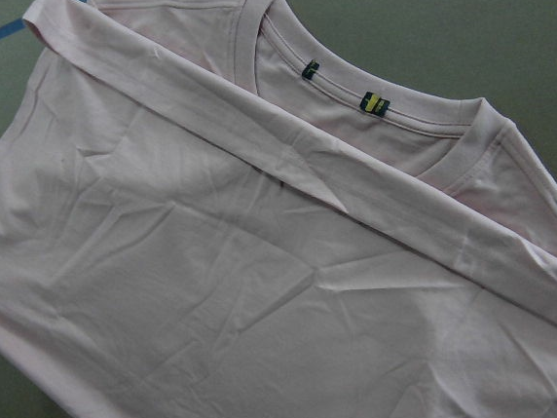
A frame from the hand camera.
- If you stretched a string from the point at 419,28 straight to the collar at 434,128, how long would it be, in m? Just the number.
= 0.063
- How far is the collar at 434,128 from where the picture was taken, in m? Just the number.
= 0.281
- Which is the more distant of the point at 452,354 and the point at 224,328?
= point at 224,328
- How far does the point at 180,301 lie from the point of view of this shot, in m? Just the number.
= 0.327
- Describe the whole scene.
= A pale pinkish garment, apparently a shirt, lies wrinkled on a dull green surface. A long folded strip of the same pale fabric crosses it diagonally from the upper left to the right edge. The round neckline is at the top, with small dark labels inside it, and a bit of blue shows in the upper left corner.
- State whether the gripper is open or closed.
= No gripper can be made out in the photo, so it's not possible to tell whether it is open or closed.
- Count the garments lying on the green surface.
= One garment.
